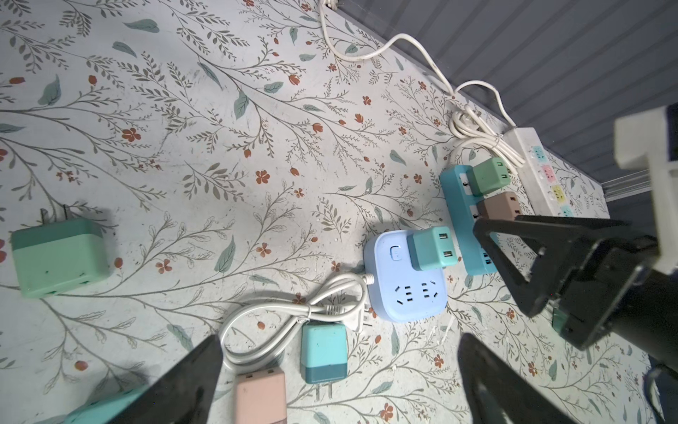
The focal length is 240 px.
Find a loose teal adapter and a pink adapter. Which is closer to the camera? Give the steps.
Loose teal adapter: pixel (325, 353), depth ≈ 22.5 cm
Pink adapter: pixel (260, 396), depth ≈ 19.6 cm
Comparison: 19.6 < 22.5
Answer: pink adapter
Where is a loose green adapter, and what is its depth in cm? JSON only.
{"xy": [59, 256], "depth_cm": 17.1}
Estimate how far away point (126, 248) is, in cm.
20.9
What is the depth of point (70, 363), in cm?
17.6
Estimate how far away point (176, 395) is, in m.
0.069
